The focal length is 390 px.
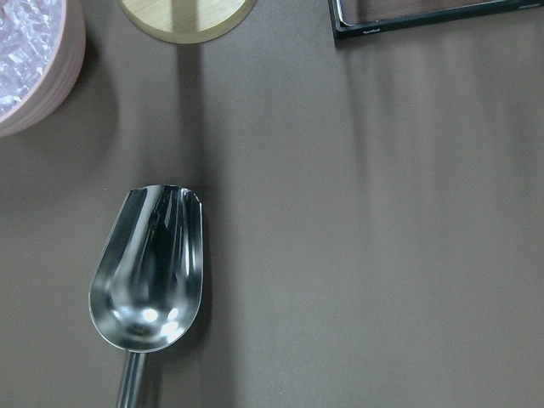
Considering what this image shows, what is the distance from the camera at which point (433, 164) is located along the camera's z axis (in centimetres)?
36.7

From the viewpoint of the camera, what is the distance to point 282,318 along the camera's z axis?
1.214ft

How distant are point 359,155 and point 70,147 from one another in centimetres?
28.0

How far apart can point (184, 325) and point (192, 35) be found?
0.871ft

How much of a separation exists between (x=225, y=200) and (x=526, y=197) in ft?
0.919

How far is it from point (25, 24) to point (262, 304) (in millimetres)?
330

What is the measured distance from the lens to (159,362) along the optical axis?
1.227 ft

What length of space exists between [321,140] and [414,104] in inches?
3.66

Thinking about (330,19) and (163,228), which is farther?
(330,19)

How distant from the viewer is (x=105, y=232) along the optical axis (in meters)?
0.380

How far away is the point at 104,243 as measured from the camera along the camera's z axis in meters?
0.380

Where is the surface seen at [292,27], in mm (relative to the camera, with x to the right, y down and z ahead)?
(19, -168, 376)

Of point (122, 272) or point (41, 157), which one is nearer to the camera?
point (122, 272)

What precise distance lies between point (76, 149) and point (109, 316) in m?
0.166

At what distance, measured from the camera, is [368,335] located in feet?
1.202

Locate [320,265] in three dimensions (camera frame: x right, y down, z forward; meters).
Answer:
(0.045, 0.059, 0.370)

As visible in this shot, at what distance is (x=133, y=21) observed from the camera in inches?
14.92

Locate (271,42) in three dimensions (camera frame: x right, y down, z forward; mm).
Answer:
(-1, -153, 377)

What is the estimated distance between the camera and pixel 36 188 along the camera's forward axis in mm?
383

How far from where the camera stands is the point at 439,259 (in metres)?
0.365
